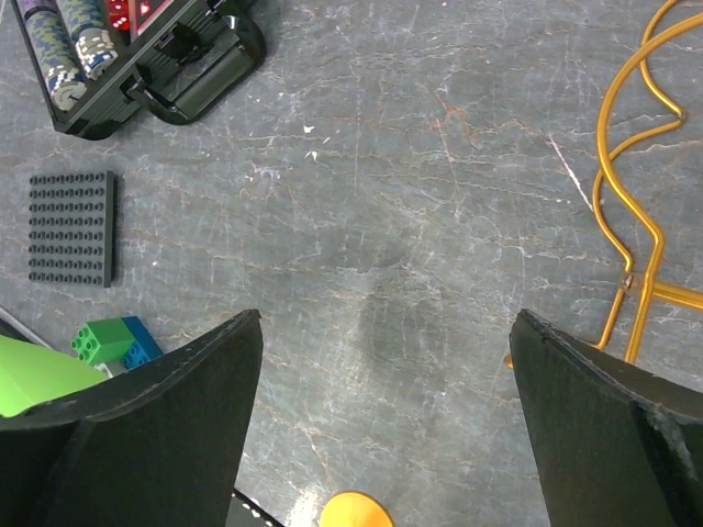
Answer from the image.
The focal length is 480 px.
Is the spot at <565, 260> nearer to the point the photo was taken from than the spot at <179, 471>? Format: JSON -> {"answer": false}
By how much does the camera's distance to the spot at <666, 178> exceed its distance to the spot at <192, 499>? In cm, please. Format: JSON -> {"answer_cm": 20.8}
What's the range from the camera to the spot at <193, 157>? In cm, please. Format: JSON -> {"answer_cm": 49.9}
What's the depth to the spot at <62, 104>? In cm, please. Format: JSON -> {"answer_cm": 49.6}
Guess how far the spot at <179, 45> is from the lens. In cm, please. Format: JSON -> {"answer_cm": 44.1}
